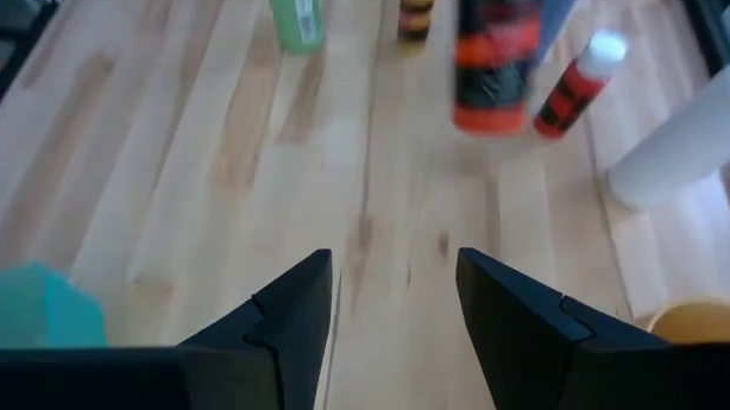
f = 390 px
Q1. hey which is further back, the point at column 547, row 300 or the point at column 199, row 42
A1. point at column 199, row 42

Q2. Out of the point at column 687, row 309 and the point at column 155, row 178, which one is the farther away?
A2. point at column 155, row 178

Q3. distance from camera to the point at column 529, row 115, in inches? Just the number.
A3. 15.0

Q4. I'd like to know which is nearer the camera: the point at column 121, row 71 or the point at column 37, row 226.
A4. point at column 37, row 226

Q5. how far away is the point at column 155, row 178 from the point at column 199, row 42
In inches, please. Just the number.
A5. 6.7

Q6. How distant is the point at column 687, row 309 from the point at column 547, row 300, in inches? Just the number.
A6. 7.9

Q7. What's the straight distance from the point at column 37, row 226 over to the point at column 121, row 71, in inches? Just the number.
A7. 7.0

